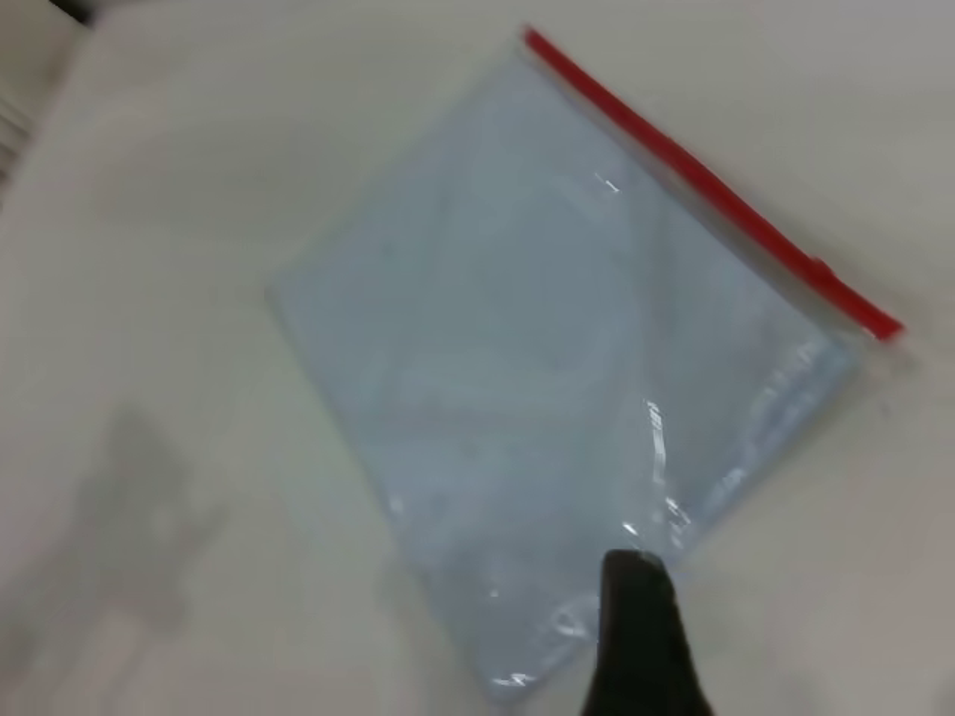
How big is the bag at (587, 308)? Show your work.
Real span: about 20.6 cm
Opposite edges: (385, 510), (717, 179)
Span in the image = sqrt((717 - 385)^2 + (510 - 179)^2) = 469 px
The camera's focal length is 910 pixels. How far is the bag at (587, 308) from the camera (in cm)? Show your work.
Depth = focal length * real span / span in the image = 910 * 20.6 / 469 = 40.0 cm
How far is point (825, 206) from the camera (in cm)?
35.4
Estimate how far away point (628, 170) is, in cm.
41.1
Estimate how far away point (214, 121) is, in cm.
61.2
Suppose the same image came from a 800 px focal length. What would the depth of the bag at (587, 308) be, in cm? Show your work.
Depth = focal length * real span / span in the image = 800 * 20.6 / 469 = 35.1 cm
